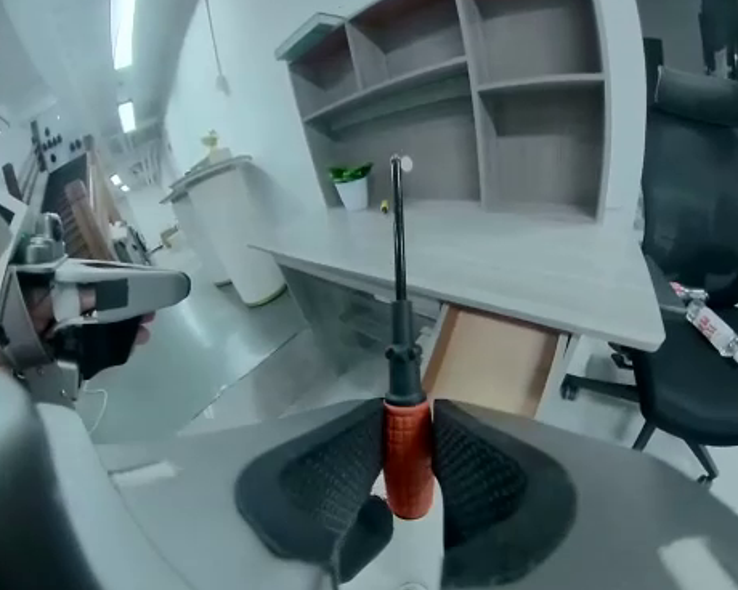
1. Kindly provide the distance between the drawer seen at (491, 356) and the screwdriver seen at (406, 449).
[A] 0.104 metres
[B] 0.319 metres
[C] 0.557 metres
[D] 0.182 metres
[B]
2. Is the drawer seen at (491, 356) located more distant from the camera compared to the screwdriver seen at (406, 449)?
[A] Yes
[B] No
[A]
3. How far off is the spot at (440, 113) from whoever took this picture?
[A] 0.537 metres
[B] 0.300 metres
[C] 0.963 metres
[D] 1.726 metres
[A]
4. Which is closer to where the photo was taken from, the spot at (318, 137) or the spot at (270, 186)?
[A] the spot at (318, 137)
[B] the spot at (270, 186)
[A]
